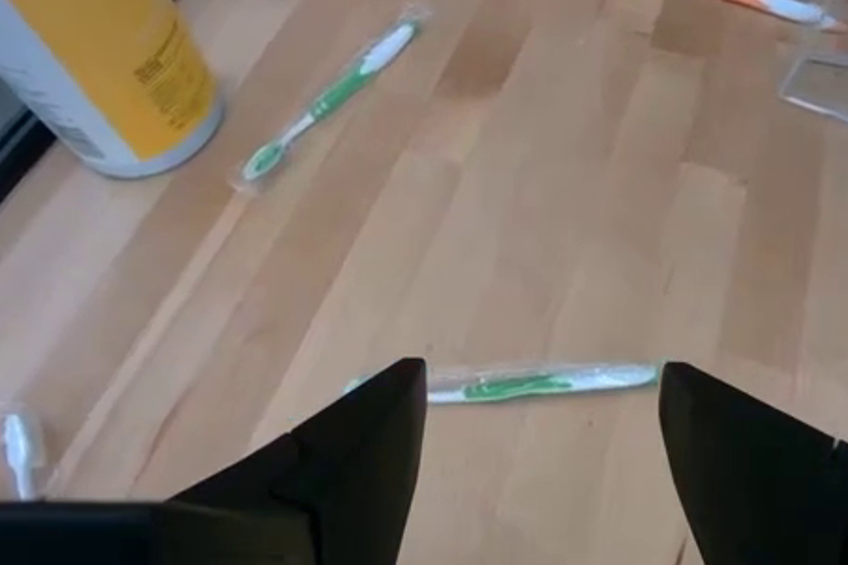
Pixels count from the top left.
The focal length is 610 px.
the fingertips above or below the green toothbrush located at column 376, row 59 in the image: below
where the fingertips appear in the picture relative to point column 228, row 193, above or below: below
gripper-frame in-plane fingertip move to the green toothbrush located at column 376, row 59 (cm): 9.4 left, 5.6 up
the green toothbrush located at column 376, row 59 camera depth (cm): 46.0
